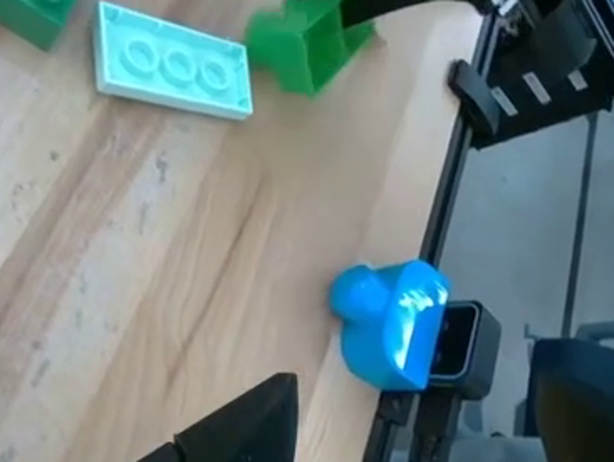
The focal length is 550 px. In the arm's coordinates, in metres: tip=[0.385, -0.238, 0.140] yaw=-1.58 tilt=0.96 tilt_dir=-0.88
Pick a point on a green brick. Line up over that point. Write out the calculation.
Green brick: at (31, 9)
Where the gripper would land: (118, 397)
Offset right in the image ≈ -0.049 m
Offset up in the image ≈ 0.126 m
Image right, in the arm's axes = (cos(yaw), sin(yaw)) = (cos(-1.58), sin(-1.58)) = (-0.009, -1.000)
Image up, in the arm's axes = (-sin(yaw), cos(yaw)) = (1.000, -0.009)
Move = offset right × image right + offset up × image up = -0.049 × (-0.009, -1.000) + 0.126 × (1.000, -0.009) = (0.126, 0.048) m
Target = tip + move = (0.385, -0.238) + (0.126, 0.048) = (0.511, -0.190) m
Distance to move = √(0.126² + 0.048²) = 0.135 m
Lined up before the move (within 0.02 m)? 0.135 ≥ 0.02, so no
